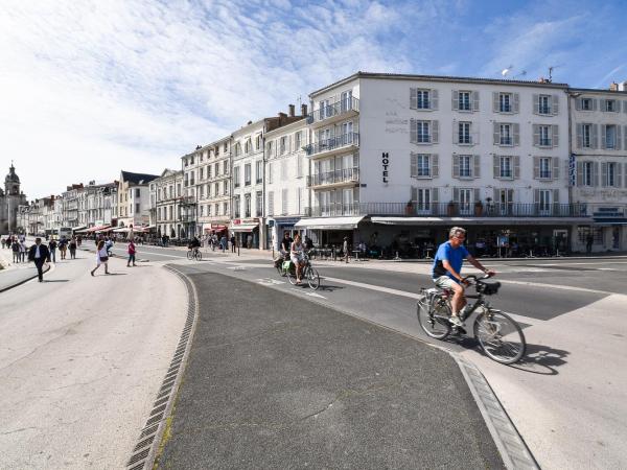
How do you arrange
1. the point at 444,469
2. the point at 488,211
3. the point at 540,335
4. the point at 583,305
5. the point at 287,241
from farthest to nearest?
the point at 488,211 > the point at 287,241 > the point at 583,305 > the point at 540,335 > the point at 444,469

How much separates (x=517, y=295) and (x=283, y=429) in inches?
348

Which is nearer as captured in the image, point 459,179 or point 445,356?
point 445,356

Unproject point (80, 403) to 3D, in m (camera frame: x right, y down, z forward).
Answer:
(-2.37, 1.72, 3.74)

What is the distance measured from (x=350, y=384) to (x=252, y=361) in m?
1.43

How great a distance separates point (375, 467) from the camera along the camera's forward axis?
8.30 feet

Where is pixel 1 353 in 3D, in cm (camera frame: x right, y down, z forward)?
(-471, 179, 554)

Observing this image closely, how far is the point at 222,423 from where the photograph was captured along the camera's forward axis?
10.2 feet

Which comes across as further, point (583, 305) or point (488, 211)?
point (488, 211)

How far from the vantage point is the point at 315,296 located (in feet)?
32.4

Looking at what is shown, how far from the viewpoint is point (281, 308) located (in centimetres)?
812

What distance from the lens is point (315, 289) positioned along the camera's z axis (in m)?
11.0

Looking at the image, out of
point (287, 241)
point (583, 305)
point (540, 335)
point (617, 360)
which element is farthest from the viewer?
point (287, 241)

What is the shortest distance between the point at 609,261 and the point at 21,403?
27.2 meters

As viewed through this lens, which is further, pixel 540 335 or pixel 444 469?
pixel 540 335

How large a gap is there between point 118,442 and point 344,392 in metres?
2.04

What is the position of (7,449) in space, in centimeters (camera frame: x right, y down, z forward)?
(-244, 171, 293)

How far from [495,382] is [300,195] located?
1195 inches

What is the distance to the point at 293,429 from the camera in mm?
3010

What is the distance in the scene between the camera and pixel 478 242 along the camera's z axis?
26734mm

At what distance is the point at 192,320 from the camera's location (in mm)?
7312

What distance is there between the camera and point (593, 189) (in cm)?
3016

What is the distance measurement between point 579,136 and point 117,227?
2852 inches
